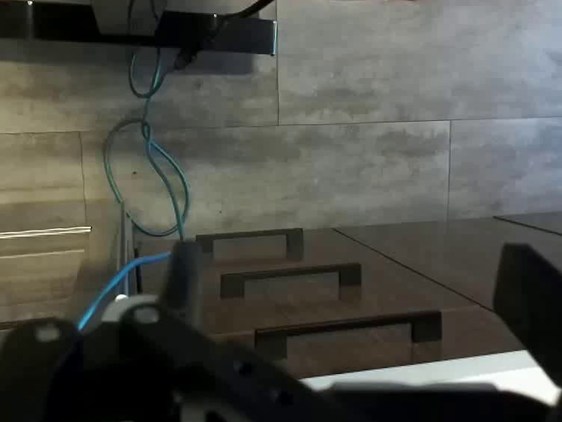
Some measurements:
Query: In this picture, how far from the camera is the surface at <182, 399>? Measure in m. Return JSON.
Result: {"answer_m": 0.09}
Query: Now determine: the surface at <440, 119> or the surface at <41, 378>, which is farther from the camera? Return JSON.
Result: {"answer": "surface at <440, 119>"}
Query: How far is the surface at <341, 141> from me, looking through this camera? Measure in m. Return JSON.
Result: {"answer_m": 1.35}
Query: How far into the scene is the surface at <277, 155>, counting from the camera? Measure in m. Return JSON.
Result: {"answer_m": 1.32}
